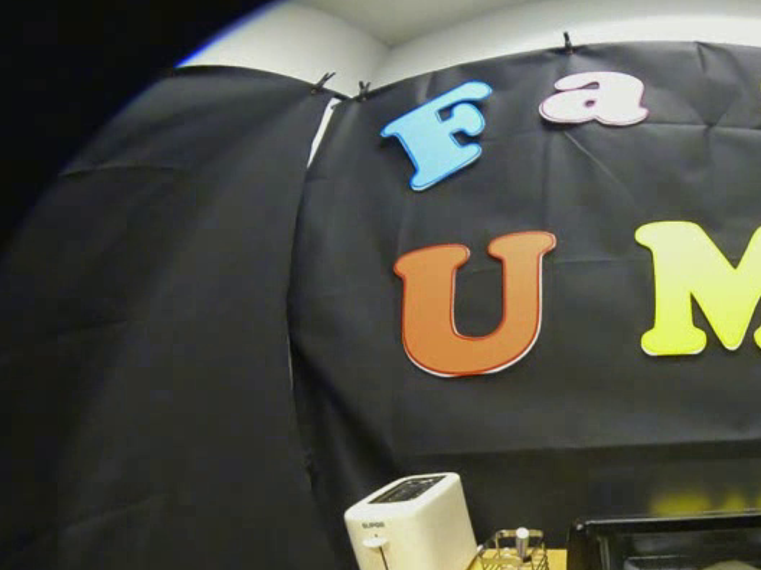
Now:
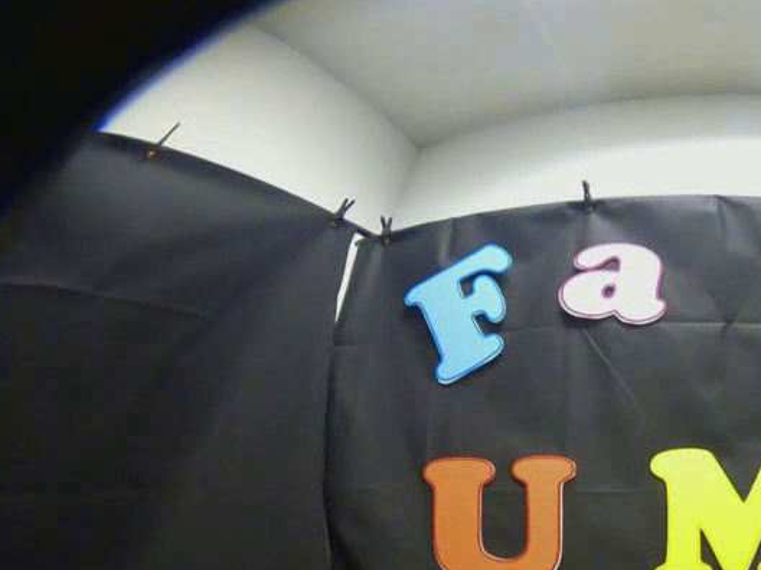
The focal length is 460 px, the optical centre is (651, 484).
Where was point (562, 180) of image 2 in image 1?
[540, 40]
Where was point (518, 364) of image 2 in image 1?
[496, 164]
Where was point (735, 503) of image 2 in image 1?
[726, 269]
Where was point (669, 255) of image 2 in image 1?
[650, 78]
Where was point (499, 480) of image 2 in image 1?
[474, 260]
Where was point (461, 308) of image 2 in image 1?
[439, 130]
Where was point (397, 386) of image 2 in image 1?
[369, 203]
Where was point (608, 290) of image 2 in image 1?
[589, 102]
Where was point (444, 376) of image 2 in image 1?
[419, 184]
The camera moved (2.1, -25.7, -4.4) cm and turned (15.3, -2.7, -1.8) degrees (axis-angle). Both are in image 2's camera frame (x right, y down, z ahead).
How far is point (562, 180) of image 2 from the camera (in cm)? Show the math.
Same point in image 1: (540, 40)
Lens distortion: too large to triangulate
Depth ≈ 102.0 cm
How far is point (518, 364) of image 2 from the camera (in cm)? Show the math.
Same point in image 1: (496, 164)
Lens distortion: too large to triangulate
Depth ≈ 90.1 cm
